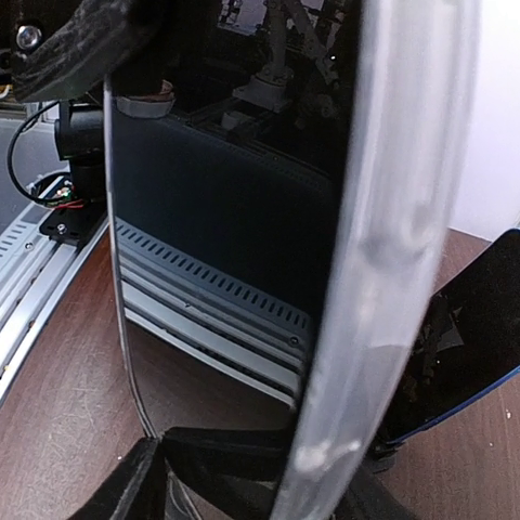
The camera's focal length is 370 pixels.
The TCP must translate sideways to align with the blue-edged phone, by 5.7 inches to the right.
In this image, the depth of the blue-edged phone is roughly 6.2 inches.
